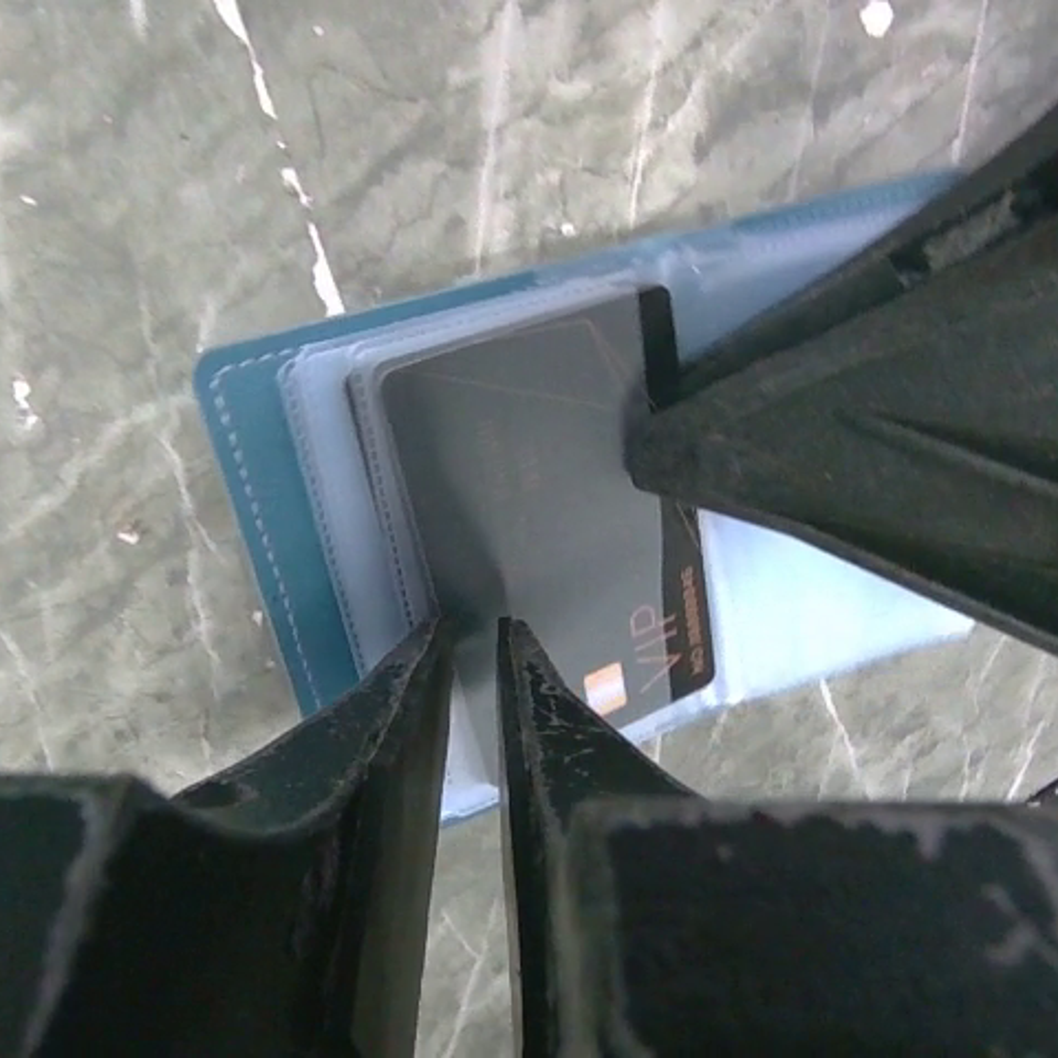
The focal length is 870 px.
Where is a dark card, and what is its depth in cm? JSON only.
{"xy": [536, 527], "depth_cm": 16.0}
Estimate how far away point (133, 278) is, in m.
0.13
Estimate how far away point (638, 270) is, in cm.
15.3
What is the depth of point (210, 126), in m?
0.12
